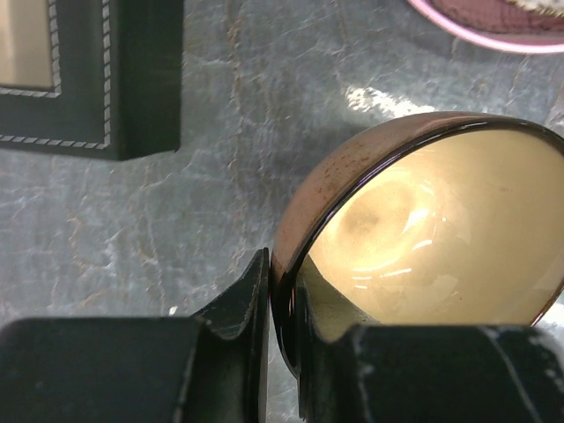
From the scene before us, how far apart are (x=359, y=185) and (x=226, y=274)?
159 millimetres

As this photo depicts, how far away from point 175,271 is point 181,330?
0.706ft

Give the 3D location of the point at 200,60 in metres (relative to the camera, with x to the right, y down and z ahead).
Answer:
(-0.051, -0.091, 0.204)

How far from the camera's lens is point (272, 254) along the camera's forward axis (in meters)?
0.128

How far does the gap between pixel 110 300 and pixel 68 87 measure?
16.4 centimetres

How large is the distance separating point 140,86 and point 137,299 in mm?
154

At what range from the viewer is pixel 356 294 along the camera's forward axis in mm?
179

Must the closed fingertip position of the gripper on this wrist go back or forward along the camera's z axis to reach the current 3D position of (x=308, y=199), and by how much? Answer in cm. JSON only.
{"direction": "back", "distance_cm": 3.3}

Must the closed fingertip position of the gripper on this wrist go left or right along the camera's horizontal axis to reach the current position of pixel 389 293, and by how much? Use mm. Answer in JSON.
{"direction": "right", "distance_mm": 56}

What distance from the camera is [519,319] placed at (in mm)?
156

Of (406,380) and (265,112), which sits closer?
(406,380)

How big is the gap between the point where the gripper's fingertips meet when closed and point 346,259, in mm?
47

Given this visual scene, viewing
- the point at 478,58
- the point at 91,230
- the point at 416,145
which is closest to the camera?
the point at 416,145

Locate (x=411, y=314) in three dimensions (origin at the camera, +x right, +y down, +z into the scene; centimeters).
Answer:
(6.4, 5.2, 17.7)

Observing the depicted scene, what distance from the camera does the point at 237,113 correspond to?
0.210 m

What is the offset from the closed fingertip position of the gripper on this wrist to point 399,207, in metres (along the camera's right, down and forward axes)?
(0.061, -0.021, 0.031)

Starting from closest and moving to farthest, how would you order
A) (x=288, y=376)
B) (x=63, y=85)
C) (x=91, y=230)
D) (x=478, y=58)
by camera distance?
(x=63, y=85) → (x=478, y=58) → (x=91, y=230) → (x=288, y=376)

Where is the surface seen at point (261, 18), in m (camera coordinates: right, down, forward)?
(-0.015, -0.111, 0.197)

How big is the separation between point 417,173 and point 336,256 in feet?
0.189

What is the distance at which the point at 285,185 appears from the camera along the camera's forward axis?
0.723 ft

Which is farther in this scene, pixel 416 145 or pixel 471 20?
pixel 471 20

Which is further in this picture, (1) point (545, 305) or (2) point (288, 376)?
(2) point (288, 376)

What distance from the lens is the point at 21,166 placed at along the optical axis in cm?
22.4

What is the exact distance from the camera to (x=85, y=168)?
223 millimetres

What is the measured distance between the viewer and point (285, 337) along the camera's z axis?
117 mm

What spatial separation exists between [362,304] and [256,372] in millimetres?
110

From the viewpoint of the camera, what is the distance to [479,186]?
0.521 feet
